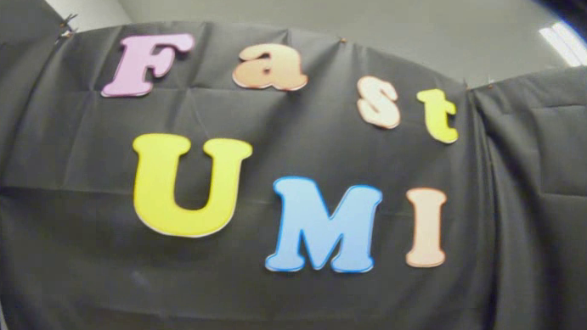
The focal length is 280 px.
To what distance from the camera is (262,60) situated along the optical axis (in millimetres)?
925

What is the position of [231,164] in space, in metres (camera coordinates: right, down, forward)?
(-0.182, -0.006, 0.791)

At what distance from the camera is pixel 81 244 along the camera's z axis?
59.9 centimetres

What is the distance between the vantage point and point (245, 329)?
0.666 meters

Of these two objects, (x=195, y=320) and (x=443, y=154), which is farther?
(x=443, y=154)

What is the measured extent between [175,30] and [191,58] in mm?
217

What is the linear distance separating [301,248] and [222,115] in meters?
0.529

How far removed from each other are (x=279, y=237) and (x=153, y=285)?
412 mm

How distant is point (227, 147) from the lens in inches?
31.63

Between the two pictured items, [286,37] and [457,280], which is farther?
[286,37]

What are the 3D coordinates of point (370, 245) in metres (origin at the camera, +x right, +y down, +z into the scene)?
(0.252, 0.275, 0.800)

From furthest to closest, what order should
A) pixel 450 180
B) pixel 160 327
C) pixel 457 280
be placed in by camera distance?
pixel 450 180, pixel 457 280, pixel 160 327

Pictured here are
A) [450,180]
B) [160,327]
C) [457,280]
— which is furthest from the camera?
[450,180]

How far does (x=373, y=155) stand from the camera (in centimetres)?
89.0

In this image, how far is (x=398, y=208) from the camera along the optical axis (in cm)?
84.8

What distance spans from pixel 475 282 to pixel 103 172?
4.304ft

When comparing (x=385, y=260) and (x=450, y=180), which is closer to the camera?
(x=385, y=260)

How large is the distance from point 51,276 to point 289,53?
1207 mm

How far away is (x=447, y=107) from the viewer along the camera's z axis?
1014 millimetres

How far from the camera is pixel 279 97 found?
0.883 m

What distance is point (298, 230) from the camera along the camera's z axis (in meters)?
0.784

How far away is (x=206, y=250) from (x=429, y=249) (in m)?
0.729

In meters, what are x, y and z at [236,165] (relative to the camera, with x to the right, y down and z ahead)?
(-0.167, 0.001, 0.794)
